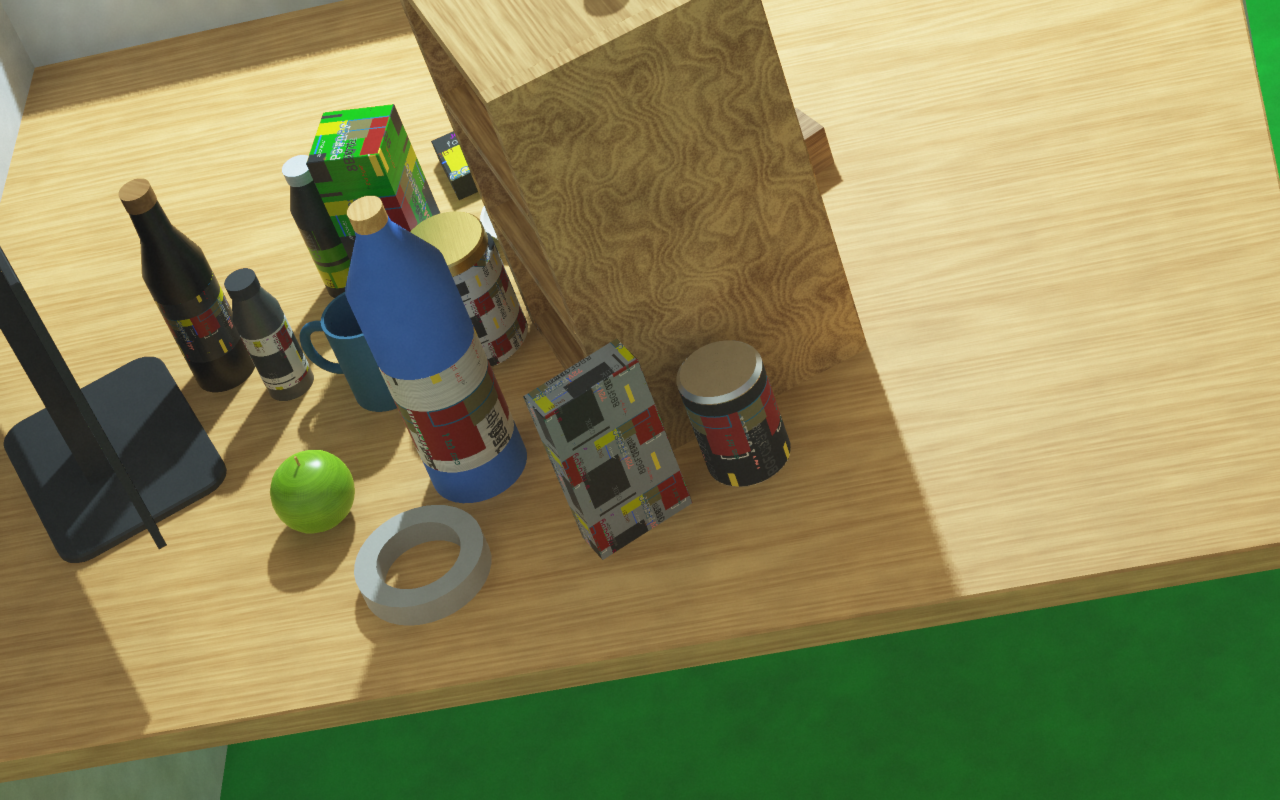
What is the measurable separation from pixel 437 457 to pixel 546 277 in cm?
18.2

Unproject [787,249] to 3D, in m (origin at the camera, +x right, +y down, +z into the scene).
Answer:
(0.124, -0.127, 2.549)

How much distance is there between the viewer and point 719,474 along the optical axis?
2.568 meters

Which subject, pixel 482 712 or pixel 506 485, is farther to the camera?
pixel 482 712

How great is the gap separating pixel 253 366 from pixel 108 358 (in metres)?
0.167

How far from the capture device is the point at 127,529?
273.3 cm

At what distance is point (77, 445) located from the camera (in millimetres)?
2758

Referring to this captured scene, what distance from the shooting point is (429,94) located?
3.091m

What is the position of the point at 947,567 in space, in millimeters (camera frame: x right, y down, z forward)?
(248, 135, 2446)

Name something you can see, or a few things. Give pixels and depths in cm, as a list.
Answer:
- bottle (268, 337): 276.0 cm

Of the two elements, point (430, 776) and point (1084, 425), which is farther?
point (430, 776)

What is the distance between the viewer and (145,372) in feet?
9.460

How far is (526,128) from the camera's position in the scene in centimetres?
236.9

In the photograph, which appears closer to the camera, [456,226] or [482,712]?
[456,226]

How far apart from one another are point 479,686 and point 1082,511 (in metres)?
0.515

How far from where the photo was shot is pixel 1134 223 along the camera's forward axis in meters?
2.671

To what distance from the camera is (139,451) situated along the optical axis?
9.201 feet

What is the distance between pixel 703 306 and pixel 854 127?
39.8 cm
